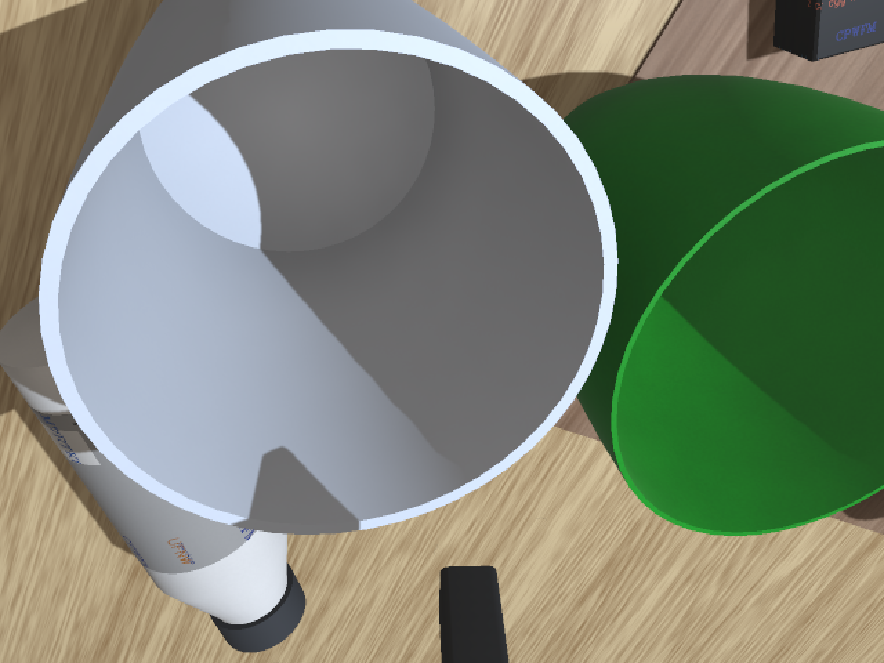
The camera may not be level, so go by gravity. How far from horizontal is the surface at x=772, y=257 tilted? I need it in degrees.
approximately 75°
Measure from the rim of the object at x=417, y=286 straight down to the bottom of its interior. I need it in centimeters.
approximately 10 cm
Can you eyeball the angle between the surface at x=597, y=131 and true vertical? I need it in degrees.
approximately 12°
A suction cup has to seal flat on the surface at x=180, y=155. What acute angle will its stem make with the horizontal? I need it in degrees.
approximately 90°
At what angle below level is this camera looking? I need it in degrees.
approximately 55°
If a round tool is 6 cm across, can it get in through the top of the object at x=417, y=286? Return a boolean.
true
